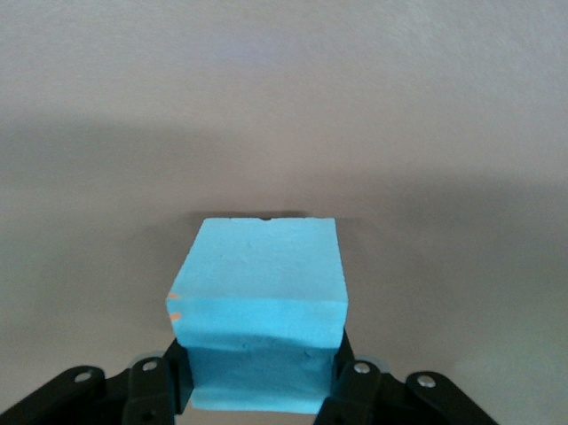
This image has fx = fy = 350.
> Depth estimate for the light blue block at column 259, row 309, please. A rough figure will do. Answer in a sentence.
It's 0.12 metres away.
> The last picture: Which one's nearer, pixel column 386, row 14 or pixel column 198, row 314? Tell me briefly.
Closer: pixel column 198, row 314
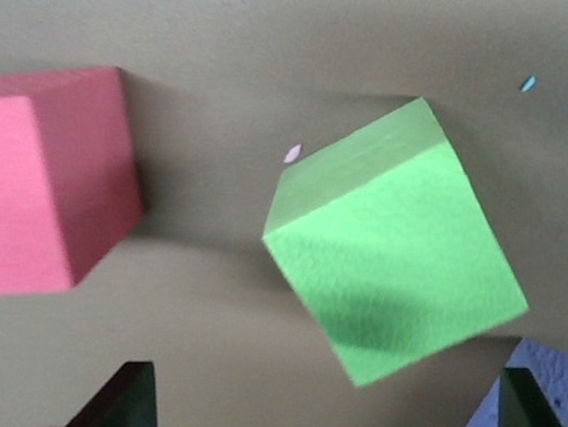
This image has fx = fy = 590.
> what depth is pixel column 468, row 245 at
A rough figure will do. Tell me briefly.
Roughly 0.16 metres.
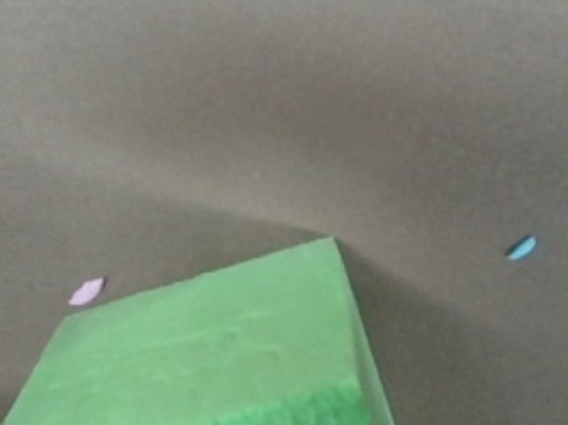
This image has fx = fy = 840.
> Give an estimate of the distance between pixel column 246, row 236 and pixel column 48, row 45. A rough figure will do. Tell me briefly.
Roughly 0.05 metres.
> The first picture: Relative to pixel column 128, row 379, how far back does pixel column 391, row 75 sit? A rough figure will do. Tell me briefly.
0.04 metres.
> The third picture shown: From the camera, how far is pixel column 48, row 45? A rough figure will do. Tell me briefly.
Approximately 0.16 metres.
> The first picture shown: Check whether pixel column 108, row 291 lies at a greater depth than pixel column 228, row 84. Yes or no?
Yes
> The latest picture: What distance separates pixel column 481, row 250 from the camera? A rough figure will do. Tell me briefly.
Estimated at 0.17 metres.
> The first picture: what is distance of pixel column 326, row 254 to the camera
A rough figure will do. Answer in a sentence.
It's roughly 0.14 metres from the lens.
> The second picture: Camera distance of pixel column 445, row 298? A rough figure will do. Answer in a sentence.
Its depth is about 0.17 metres.
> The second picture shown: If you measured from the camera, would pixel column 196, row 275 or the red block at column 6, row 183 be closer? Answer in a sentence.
The red block at column 6, row 183 is the nearer one.
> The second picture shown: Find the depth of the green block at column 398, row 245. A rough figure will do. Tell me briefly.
Estimated at 0.17 metres.
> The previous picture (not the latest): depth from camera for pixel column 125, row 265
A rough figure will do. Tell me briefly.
Roughly 0.25 metres from the viewpoint.
